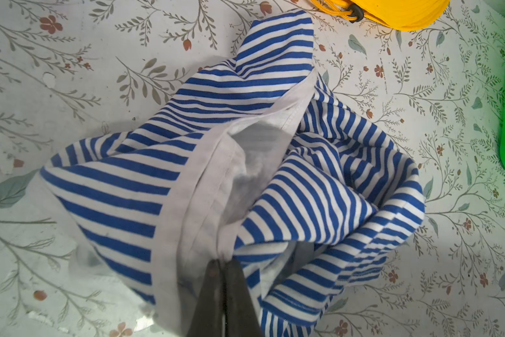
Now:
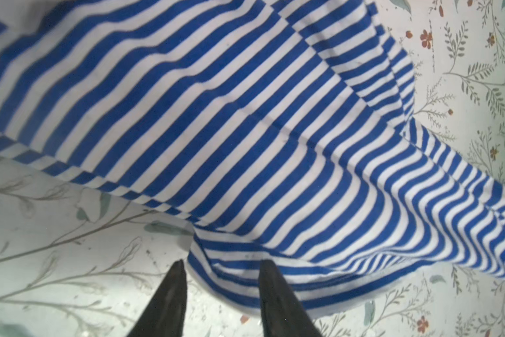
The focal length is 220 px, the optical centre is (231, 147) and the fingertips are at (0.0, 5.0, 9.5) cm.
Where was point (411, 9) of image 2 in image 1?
[366, 52]
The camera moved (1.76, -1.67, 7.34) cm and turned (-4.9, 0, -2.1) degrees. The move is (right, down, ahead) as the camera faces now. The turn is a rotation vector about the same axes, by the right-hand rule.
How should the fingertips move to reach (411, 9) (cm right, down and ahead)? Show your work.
In image 1: (366, 52)
Lens distortion: small
With the camera's turn undone = (366, 52) rotated by (4.9, 0, 2.1) degrees = (375, 34)
Disparity in x = 375 − 411 = -36 px
Pixels from centre = 375 − 231 = 144 px
Depth = (focal length × move right − pixels from centre × move ahead) ÷ disparity = (220 × 1.76 − 144 × 7.34) ÷ (-36) = (387.2 − 1056.96) ÷ (-36) = -669.76 ÷ (-36) = 18.6 cm
Right of the camera ≈ 15.4 cm
Down from the camera ≈ -10.9 cm
Offset = (right, down, depth) − fingertips = (15.4, -10.9, 18.6) − (0.0, 5.0, 9.5) = (15.4, -15.9, 9.1) cm
Between the fingers? no
